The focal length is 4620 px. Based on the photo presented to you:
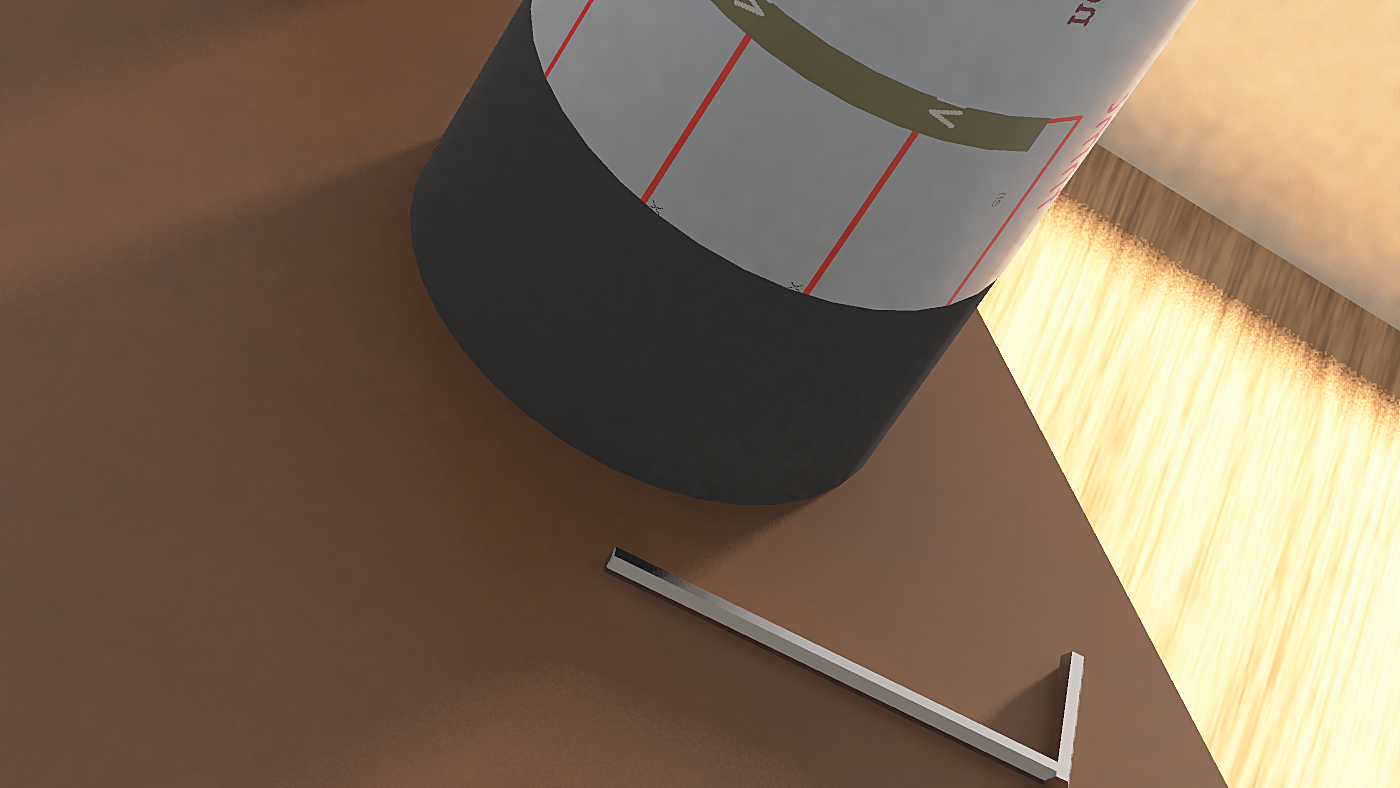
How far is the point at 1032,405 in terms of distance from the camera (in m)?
1.76

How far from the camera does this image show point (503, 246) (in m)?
0.62

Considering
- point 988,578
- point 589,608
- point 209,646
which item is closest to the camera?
point 209,646

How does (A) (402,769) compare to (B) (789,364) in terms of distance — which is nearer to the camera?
(A) (402,769)

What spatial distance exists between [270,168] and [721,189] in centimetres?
7.5

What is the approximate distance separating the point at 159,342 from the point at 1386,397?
1325 millimetres

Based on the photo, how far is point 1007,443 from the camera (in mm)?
675

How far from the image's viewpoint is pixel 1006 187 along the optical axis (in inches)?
23.72

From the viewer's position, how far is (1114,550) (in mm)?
1726

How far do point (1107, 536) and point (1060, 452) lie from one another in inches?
1.64

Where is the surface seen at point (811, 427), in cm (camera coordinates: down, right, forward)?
(0.5, 1.5, 62.8)

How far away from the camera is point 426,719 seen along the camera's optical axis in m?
0.58

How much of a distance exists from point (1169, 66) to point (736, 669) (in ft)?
4.25

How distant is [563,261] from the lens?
61.6 centimetres

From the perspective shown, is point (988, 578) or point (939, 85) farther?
point (988, 578)

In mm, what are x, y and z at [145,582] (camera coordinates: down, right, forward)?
(23, -69, 572)

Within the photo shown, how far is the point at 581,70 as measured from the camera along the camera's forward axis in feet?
1.99

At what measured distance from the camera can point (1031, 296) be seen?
1.81 metres

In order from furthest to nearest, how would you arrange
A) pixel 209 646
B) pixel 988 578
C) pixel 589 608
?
pixel 988 578, pixel 589 608, pixel 209 646

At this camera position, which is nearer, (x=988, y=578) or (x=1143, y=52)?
(x=1143, y=52)

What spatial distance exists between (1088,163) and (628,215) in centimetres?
130.5

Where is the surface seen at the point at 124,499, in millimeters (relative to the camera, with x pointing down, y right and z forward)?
(13, -72, 581)
